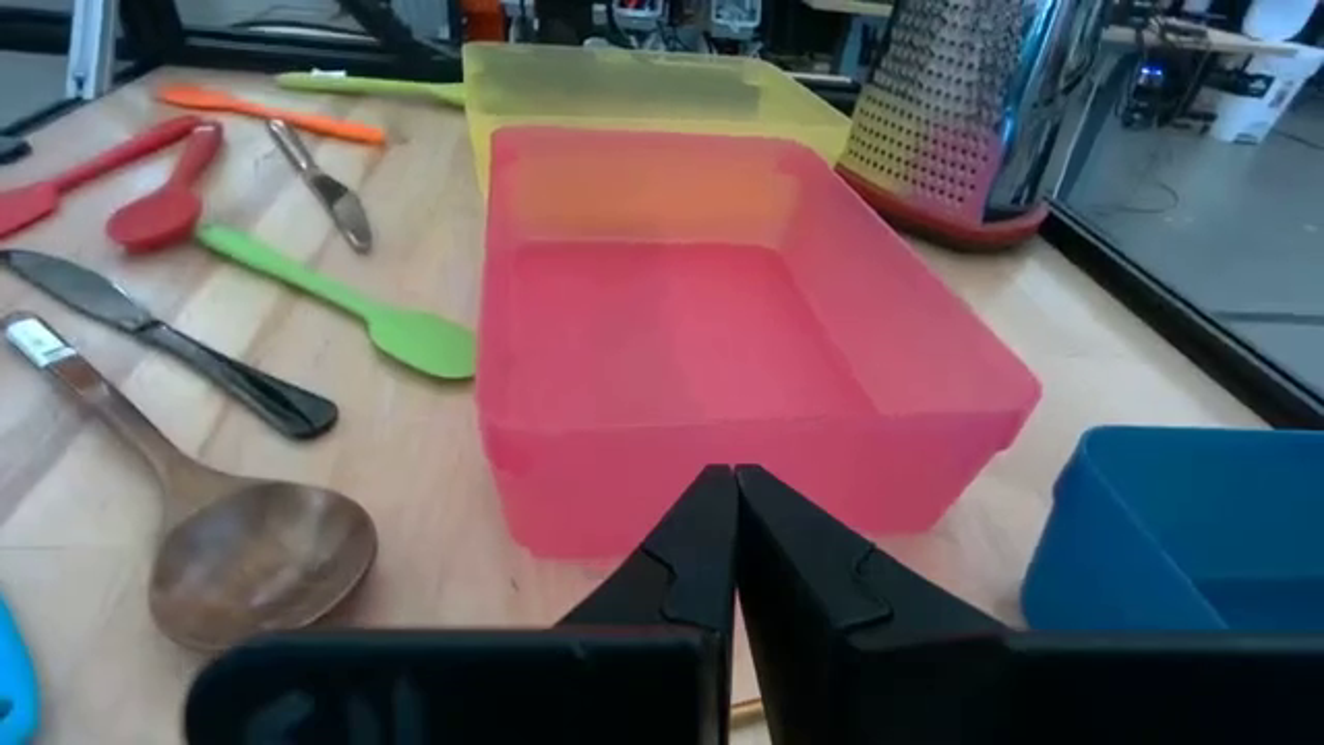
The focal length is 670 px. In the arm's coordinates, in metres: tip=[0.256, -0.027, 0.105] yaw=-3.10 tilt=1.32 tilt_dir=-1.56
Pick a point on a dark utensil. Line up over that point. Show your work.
Dark utensil: at (292, 410)
Spot straight below the gripper: below the picture
Error right in the picture ≈ -0.154 m
Error up in the picture ≈ 0.134 m
Picture right, in the arm's axes = (cos(yaw), sin(yaw)) = (cos(-3.10), sin(-3.10)) = (-0.999, -0.042)
Picture up, in the arm's axes = (-sin(yaw), cos(yaw)) = (0.042, -0.999)
Move = error right × picture right + error up × picture up = -0.154 × (-0.999, -0.042) + 0.134 × (0.042, -0.999) = (0.159, -0.127) m
Target = tip + move = (0.256, -0.027) + (0.159, -0.127) = (0.415, -0.154) m
Distance to move = √(0.159² + (-0.127)²) = 0.203 m
Lined up to begin with (within 0.02 m)? 0.203 ≥ 0.02, so no
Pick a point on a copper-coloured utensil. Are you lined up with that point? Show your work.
Copper-coloured utensil: at (269, 541)
Spot straight below the gripper: below the picture
Error right in the picture ≈ -0.128 m
Error up in the picture ≈ 0.063 m
Picture right, in the arm's axes = (cos(yaw), sin(yaw)) = (cos(-3.10), sin(-3.10)) = (-0.999, -0.042)
Picture up, in the arm's axes = (-sin(yaw), cos(yaw)) = (0.042, -0.999)
Move = error right × picture right + error up × picture up = -0.128 × (-0.999, -0.042) + 0.063 × (0.042, -0.999) = (0.131, -0.058) m
Target = tip + move = (0.256, -0.027) + (0.131, -0.058) = (0.387, -0.085) m
Distance to move = √(0.131² + (-0.058)²) = 0.143 m
Lined up (within 0.02 m)? 0.143 ≥ 0.02, so no
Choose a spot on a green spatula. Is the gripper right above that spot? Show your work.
Green spatula: at (410, 334)
Spot straight below the gripper: below the picture
Error right in the picture ≈ -0.126 m
Error up in the picture ≈ 0.197 m
Picture right, in the arm's axes = (cos(yaw), sin(yaw)) = (cos(-3.10), sin(-3.10)) = (-0.999, -0.042)
Picture up, in the arm's axes = (-sin(yaw), cos(yaw)) = (0.042, -0.999)
Move = error right × picture right + error up × picture up = -0.126 × (-0.999, -0.042) + 0.197 × (0.042, -0.999) = (0.134, -0.192) m
Target = tip + move = (0.256, -0.027) + (0.134, -0.192) = (0.390, -0.219) m
Distance to move = √(0.134² + (-0.192)²) = 0.234 m
Lined up (within 0.02 m)? 0.234 ≥ 0.02, so no
